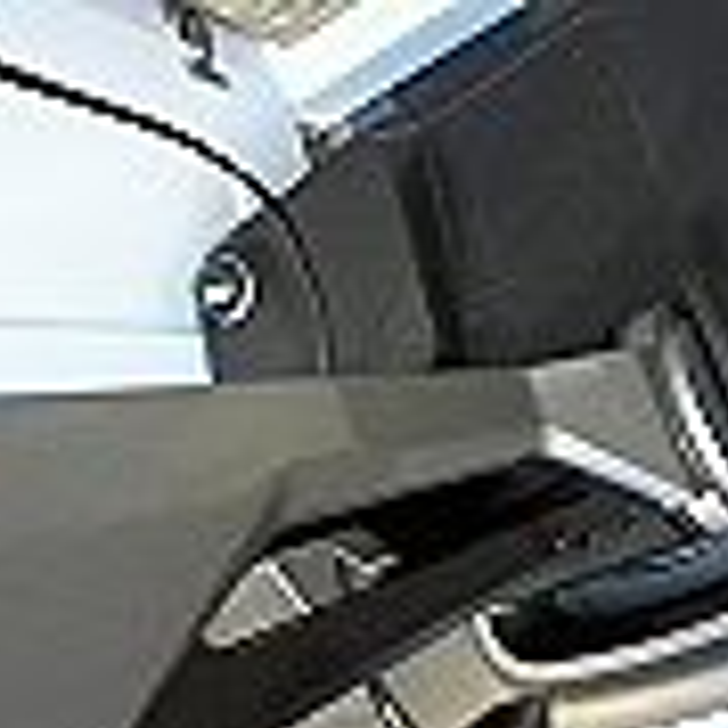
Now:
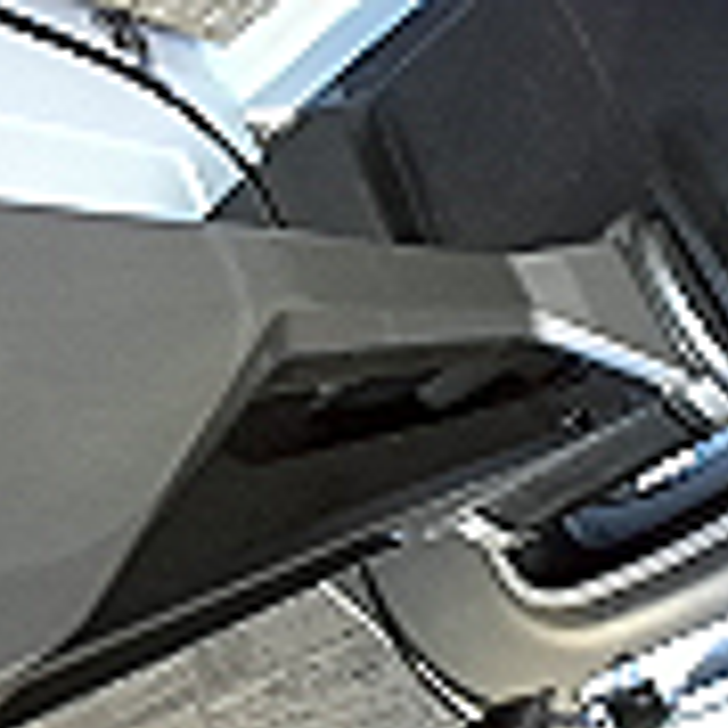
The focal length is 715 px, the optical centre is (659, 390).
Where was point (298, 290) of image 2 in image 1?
[307, 442]
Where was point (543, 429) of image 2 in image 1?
[536, 558]
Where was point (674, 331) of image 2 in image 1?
[683, 438]
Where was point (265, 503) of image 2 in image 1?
[238, 694]
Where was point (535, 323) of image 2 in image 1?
[544, 437]
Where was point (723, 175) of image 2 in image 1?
out of view
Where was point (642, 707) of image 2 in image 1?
out of view
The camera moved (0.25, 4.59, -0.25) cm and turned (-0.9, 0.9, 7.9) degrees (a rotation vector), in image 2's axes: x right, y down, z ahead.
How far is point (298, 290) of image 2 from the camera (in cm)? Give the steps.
In image 1: (307, 442)
Lens distortion: small
With the camera's turn undone = (307, 442) rotated by (0.9, -0.9, -7.9) degrees = (303, 480)
Parallax in y = 480 - 290 = 190 px
Pixels from centre = 480 - 390 = 90 px
Depth = (focal length × move down - pixels from centre × move ahead) / parallax = (715 × 4.59 - 90 × (-0.25)) / 190 = (3281.85 - (-22.5)) / 190 = 3304.35 / 190 = 17.4 cm
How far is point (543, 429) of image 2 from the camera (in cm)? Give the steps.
In image 1: (536, 558)
Lens distortion: small
With the camera's turn undone = (536, 558) rotated by (0.9, -0.9, -7.9) degrees = (548, 563)
Parallax in y = 563 - 429 = 134 px
Pixels from centre = 563 - 390 = 173 px
Depth = (focal length × move down - pixels from centre × move ahead) / parallax = (715 × 4.59 - 173 × (-0.25)) / 134 = (3281.85 - (-43.25)) / 134 = 3325.1 / 134 = 24.8 cm
